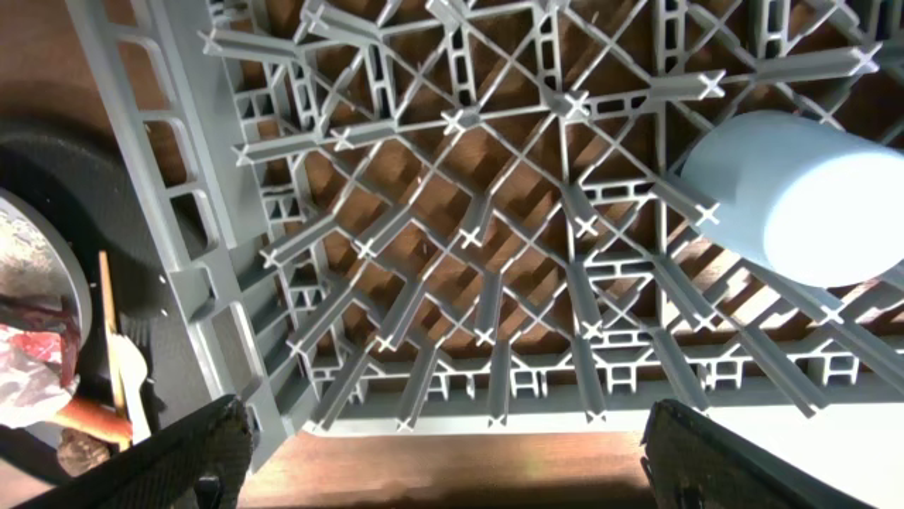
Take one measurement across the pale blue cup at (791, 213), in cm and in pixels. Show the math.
Real size ~ 7.0 cm
Edge pixels: (771, 271), (823, 124)
Size in pixels = sqrt((823 - 771)**2 + (271 - 124)**2) = 156 px
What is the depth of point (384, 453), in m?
0.391
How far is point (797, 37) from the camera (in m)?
0.237
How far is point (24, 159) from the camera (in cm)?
35.1
